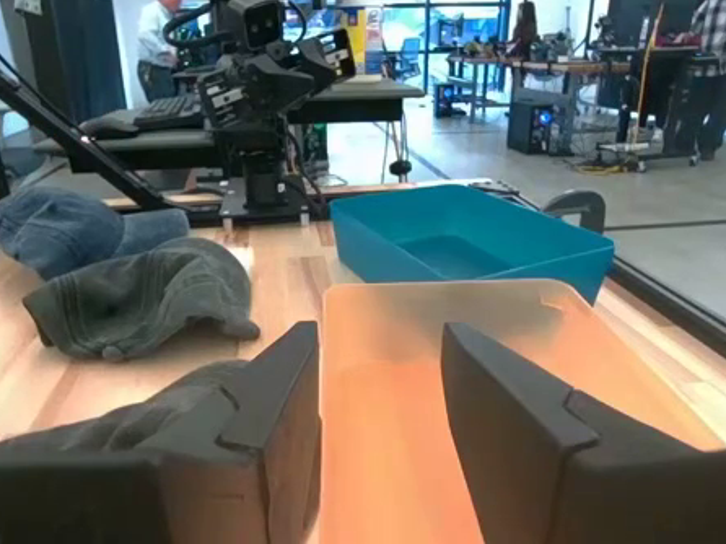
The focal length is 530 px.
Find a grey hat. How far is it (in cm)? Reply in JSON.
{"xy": [109, 308], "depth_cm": 46.3}
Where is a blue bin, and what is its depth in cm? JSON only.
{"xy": [443, 233], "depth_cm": 68.8}
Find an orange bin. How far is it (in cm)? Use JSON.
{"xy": [396, 497], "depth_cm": 29.6}
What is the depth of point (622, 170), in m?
4.21
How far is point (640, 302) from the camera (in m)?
0.51
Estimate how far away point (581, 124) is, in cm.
461.1
